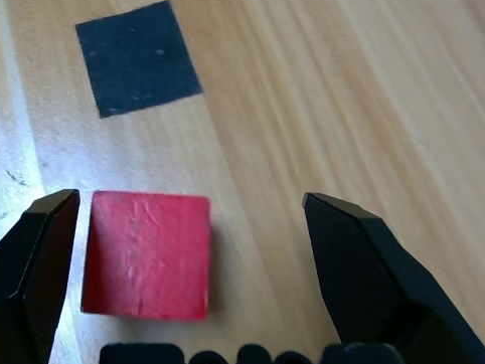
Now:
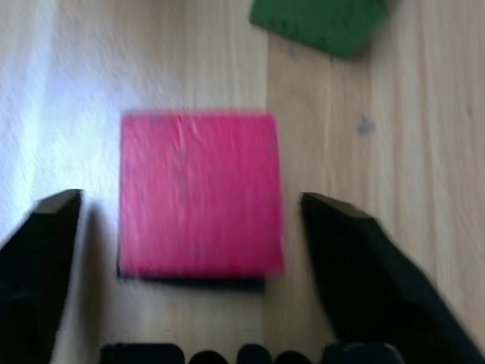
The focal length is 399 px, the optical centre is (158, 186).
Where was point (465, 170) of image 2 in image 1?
out of view
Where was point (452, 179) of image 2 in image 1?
out of view
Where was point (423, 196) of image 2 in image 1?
[289, 8]
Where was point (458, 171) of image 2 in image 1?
out of view
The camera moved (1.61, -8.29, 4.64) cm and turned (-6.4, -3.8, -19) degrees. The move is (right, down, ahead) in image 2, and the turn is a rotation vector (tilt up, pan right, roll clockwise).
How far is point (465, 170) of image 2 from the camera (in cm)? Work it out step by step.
Match in image 1: out of view, so can't triangulate
Depth ≈ 13.2 cm
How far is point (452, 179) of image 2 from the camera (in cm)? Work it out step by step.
Match in image 1: out of view, so can't triangulate
Depth ≈ 13.1 cm
